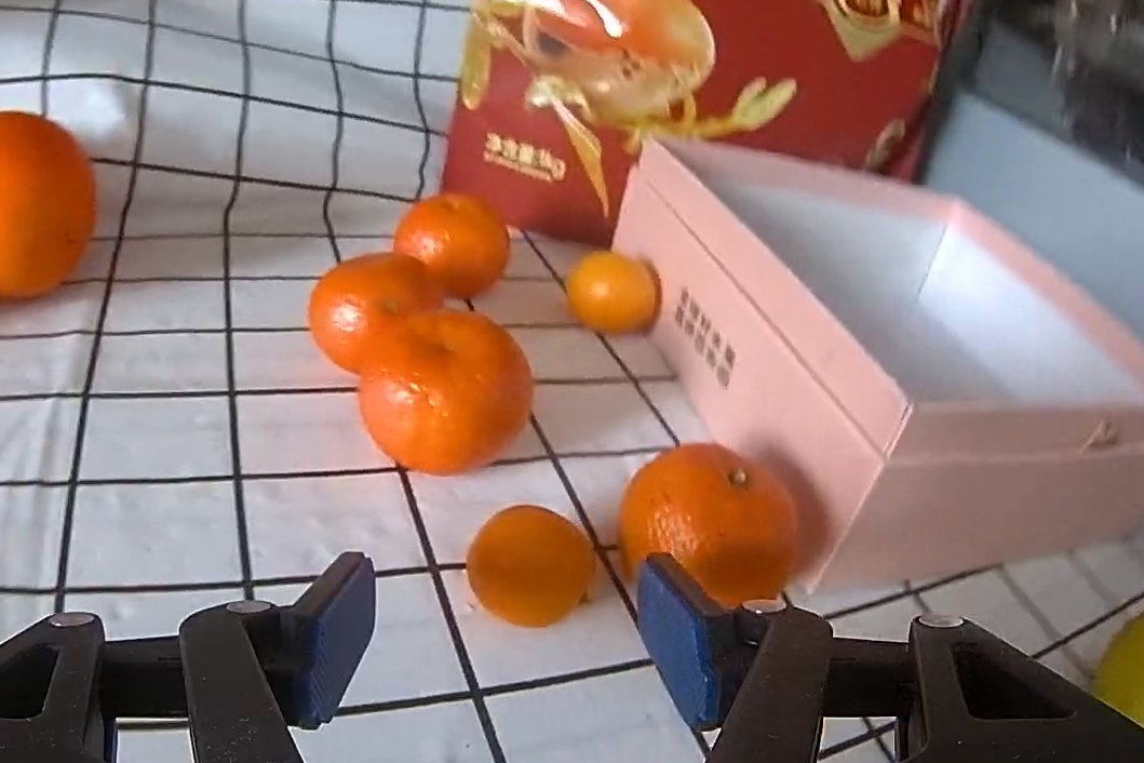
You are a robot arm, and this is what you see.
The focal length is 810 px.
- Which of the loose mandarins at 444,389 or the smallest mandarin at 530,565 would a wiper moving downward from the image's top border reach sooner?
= the loose mandarins
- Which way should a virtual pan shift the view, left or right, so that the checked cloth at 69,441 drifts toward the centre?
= left
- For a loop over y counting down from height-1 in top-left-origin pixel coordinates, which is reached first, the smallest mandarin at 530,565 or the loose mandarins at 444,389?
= the smallest mandarin
